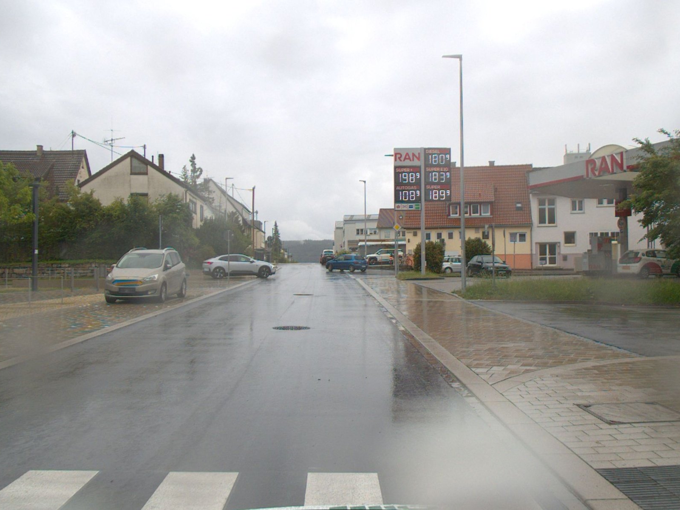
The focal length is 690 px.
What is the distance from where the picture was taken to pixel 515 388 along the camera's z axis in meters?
7.88

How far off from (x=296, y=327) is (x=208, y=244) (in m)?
46.0

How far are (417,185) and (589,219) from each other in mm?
28027

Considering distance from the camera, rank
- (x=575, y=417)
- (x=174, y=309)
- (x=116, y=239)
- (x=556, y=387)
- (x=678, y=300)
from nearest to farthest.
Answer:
(x=575, y=417) < (x=556, y=387) < (x=174, y=309) < (x=678, y=300) < (x=116, y=239)

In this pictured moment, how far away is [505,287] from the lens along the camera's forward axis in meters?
23.2

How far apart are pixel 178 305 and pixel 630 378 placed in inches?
560

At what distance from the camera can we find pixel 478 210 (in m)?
65.0

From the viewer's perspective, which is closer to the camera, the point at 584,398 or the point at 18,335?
the point at 584,398

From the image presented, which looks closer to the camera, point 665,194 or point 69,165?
point 665,194

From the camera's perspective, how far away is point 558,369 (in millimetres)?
8800

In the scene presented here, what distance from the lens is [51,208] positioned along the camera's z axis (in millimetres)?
54510

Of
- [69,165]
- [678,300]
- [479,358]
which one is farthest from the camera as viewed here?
[69,165]

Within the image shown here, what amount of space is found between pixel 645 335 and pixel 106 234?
159 feet

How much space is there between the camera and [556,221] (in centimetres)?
6312

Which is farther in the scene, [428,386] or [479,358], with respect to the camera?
[479,358]

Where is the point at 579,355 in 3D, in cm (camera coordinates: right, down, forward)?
(349, 140, 996)

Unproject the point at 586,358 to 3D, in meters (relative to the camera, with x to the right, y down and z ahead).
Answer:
(3.51, 1.40, 9.73)

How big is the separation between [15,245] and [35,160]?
665 inches

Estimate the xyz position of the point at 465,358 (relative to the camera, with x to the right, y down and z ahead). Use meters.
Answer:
(1.88, 1.48, 10.29)

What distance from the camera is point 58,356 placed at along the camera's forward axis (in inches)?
407

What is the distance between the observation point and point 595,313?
21825mm

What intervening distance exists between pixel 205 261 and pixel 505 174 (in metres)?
34.5

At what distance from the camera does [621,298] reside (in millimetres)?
21862
